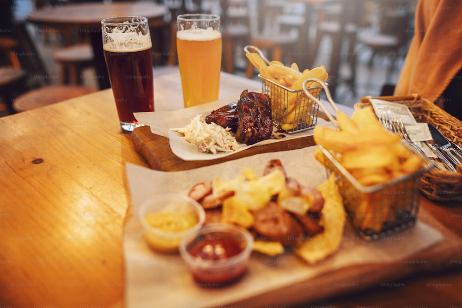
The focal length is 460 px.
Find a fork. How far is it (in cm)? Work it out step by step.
Pixel: (405, 138)
Edge pixels: (381, 117), (455, 170)
Size in pixels = sqrt((455 - 381)^2 + (170 - 117)^2) = 91 px
Real size: about 12.9 cm
Distance = focal length * real size / size in pixels = 460 * 12.9 / 91 = 65.2 cm
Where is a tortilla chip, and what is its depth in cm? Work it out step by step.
Pixel: (329, 224)
Edge pixels: (313, 263), (333, 174)
Size in pixels = sqrt((333 - 313)^2 + (263 - 174)^2) = 91 px
Real size: about 9.0 cm
Distance = focal length * real size / size in pixels = 460 * 9.0 / 91 = 45.5 cm
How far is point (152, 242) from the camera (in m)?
0.442
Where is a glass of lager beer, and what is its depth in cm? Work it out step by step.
Pixel: (129, 66)
Edge pixels: (124, 17), (134, 128)
Size in pixels = sqrt((134 - 124)^2 + (128 - 17)^2) = 111 px
Real size: about 16.5 cm
Distance = focal length * real size / size in pixels = 460 * 16.5 / 111 = 68.4 cm
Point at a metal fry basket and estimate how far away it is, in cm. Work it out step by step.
Pixel: (375, 198)
Edge pixels: (303, 85), (403, 229)
Size in pixels = sqrt((403 - 303)^2 + (229 - 85)^2) = 175 px
Real size: about 17.5 cm
Distance = focal length * real size / size in pixels = 460 * 17.5 / 175 = 46.0 cm
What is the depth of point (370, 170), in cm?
44.6
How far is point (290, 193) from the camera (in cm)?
45.7
